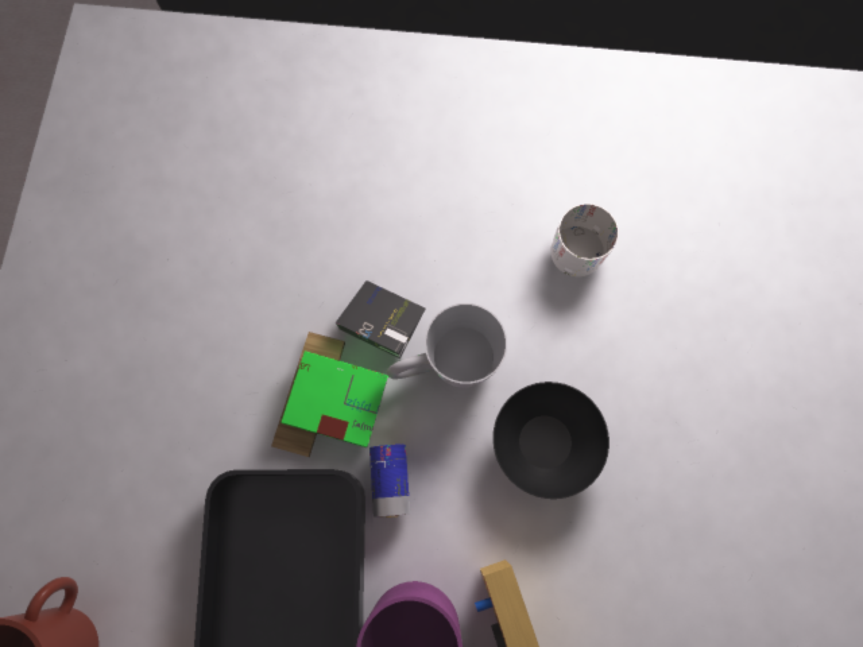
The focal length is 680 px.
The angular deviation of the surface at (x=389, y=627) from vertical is 90°.
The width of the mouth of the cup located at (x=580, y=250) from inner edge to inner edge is 2.1 inches.
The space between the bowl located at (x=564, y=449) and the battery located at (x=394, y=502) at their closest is 3.2 inches.
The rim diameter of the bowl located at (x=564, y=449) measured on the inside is 3.9 inches.
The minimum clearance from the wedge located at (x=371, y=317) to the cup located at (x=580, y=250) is 5.3 inches.
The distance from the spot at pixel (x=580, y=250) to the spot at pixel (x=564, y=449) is 7.7 inches.
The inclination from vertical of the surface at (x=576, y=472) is 40°.
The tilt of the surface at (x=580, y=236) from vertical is 90°.
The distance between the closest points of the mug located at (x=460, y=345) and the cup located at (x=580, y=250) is 3.7 inches.
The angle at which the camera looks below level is 76°.
